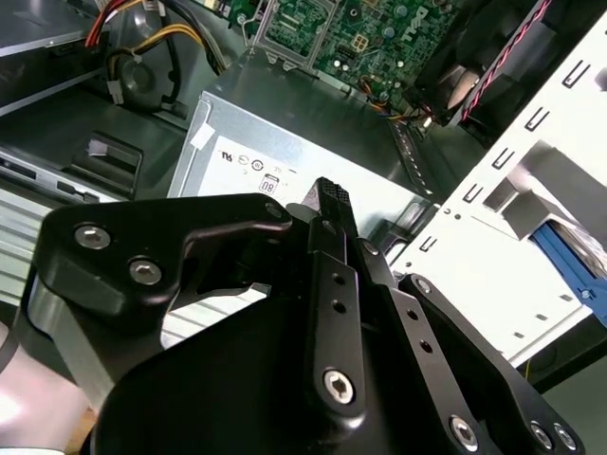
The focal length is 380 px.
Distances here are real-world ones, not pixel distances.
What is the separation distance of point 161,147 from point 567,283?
35.4 centimetres

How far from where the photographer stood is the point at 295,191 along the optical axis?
0.710ft

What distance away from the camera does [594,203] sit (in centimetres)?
28.3

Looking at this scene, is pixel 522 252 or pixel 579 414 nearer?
pixel 522 252

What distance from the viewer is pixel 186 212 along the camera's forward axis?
0.309 feet

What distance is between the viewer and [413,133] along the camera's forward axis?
0.32 metres

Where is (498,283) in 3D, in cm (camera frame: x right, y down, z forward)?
(23.6, 7.0, 44.9)

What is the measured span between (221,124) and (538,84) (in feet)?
0.49

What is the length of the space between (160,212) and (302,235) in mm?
46

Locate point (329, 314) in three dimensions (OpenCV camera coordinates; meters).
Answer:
(0.006, 0.019, 0.079)

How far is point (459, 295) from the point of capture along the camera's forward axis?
0.46 metres

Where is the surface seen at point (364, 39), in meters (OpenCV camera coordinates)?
(0.048, -0.143, 0.286)

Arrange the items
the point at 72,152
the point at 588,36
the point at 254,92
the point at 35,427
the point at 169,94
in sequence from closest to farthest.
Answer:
1. the point at 588,36
2. the point at 254,92
3. the point at 72,152
4. the point at 169,94
5. the point at 35,427

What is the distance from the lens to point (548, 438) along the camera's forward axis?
0.08 metres

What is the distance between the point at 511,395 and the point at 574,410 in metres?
2.19

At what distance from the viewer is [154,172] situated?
28.0cm

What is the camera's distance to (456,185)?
7.61 inches

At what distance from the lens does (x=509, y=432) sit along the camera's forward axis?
7.9 centimetres

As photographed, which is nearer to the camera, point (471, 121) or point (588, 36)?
point (588, 36)

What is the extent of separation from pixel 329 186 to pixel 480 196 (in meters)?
0.09

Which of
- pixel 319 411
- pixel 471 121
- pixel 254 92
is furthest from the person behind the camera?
pixel 254 92

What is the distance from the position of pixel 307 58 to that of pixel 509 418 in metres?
0.27
